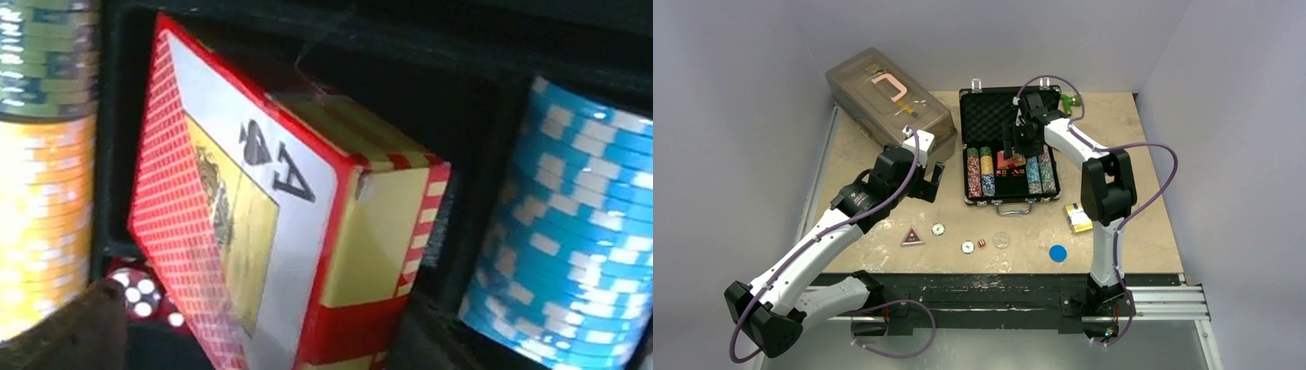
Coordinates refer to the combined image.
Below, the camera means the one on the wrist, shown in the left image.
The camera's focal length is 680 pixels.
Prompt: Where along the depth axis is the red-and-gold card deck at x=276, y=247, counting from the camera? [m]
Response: 0.124 m or so.

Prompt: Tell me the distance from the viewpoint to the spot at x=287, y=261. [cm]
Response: Roughly 12.1 cm.

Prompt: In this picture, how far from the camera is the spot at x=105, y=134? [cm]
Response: The depth is 17.7 cm.

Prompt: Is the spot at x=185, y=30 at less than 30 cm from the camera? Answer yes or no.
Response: Yes

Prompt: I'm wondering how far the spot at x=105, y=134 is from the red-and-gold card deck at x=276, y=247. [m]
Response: It's about 0.077 m.

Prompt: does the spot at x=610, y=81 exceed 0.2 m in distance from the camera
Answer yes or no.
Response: No

